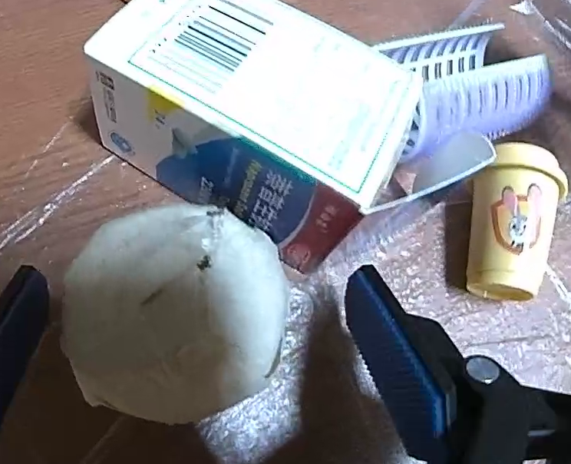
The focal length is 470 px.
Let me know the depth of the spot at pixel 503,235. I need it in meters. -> The depth is 0.131 meters.
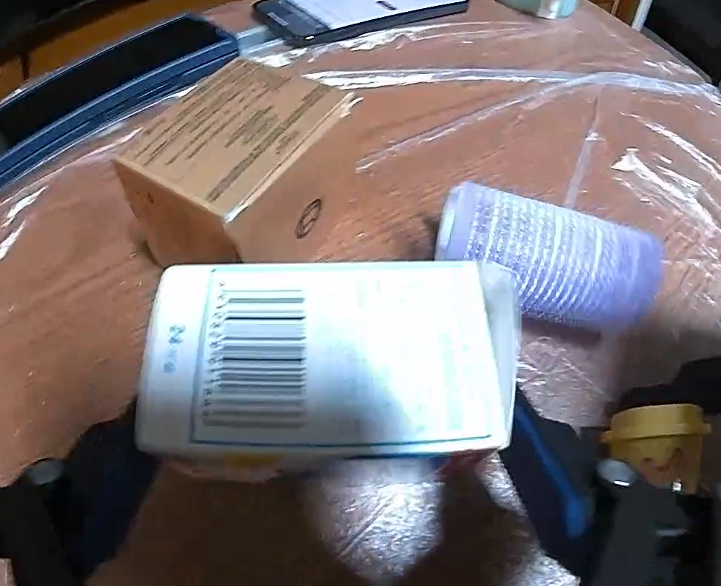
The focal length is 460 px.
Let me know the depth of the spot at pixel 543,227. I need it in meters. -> The depth is 0.125 meters.
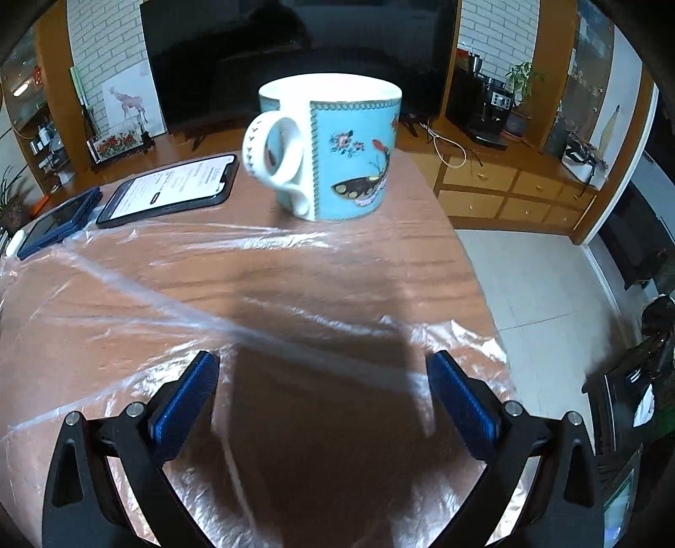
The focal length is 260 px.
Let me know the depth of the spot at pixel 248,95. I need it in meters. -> The depth is 0.823 meters.
